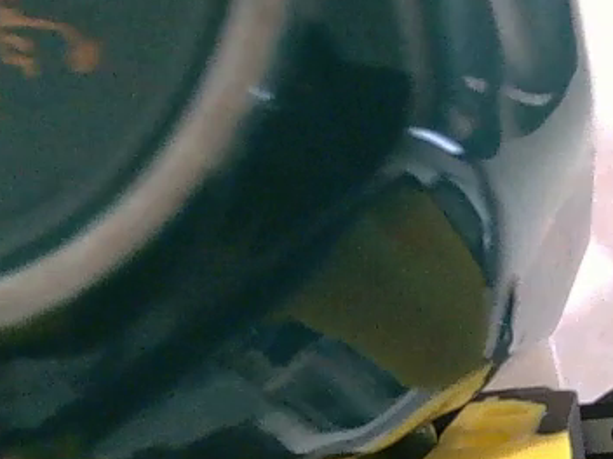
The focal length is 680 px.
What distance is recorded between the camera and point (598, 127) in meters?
0.659

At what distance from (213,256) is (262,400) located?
0.014 metres

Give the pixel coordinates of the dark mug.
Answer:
(370, 183)

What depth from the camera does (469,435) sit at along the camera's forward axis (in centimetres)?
12.4

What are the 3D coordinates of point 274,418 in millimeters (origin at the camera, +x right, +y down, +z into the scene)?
(-3, 17, 60)

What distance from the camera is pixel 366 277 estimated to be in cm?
5.7

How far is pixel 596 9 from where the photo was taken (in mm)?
671

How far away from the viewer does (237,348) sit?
2.15 inches

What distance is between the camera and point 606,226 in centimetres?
64.6

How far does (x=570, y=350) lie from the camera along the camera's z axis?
64.7 centimetres

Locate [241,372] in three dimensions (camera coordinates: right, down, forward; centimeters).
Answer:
(-0.5, 1.2, 5.6)

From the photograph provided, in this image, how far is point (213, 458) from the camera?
0.061m
